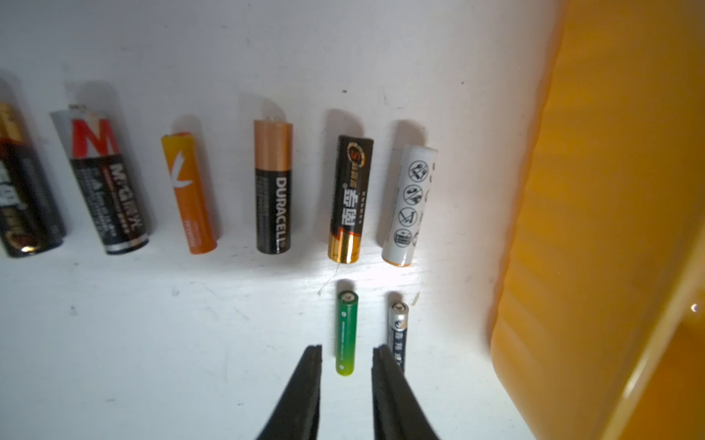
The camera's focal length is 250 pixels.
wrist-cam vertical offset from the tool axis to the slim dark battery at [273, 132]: up by 0.074 meters
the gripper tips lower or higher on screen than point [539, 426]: higher
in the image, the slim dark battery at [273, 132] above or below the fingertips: above
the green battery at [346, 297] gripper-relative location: left by 0.002 meters, up by 0.001 meters, forward by 0.028 meters
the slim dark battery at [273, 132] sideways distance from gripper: left by 0.027 meters
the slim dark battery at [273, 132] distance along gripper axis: 0.027 meters
